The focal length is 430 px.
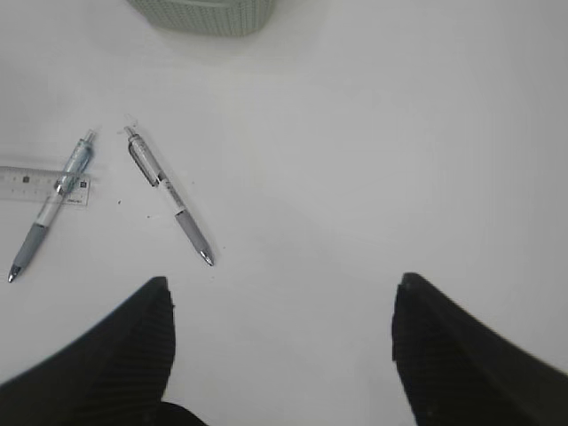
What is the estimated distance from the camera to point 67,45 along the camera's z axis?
41.7 cm

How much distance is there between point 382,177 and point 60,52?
32.6cm

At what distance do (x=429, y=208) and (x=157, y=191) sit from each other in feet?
0.826

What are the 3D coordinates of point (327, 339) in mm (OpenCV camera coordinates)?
(37, 127, 390)

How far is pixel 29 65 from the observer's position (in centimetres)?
41.4

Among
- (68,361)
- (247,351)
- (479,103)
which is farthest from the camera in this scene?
(479,103)

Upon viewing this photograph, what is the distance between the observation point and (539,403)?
6.3 cm

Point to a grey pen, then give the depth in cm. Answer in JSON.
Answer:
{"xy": [169, 196], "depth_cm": 39.4}

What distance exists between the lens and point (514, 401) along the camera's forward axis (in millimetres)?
64

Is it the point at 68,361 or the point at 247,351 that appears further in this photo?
the point at 247,351

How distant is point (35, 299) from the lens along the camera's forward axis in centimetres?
38.8

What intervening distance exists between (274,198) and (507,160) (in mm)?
222

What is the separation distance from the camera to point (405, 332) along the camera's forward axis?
4.32 inches

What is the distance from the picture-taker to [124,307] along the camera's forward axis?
9.9cm

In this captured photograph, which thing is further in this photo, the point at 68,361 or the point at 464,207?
the point at 464,207

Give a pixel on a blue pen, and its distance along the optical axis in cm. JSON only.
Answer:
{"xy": [49, 209], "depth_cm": 38.9}

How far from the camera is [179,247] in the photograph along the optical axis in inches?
15.61

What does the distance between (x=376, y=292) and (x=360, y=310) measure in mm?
22

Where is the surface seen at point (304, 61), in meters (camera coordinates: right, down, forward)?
(0.019, -0.130, 0.422)
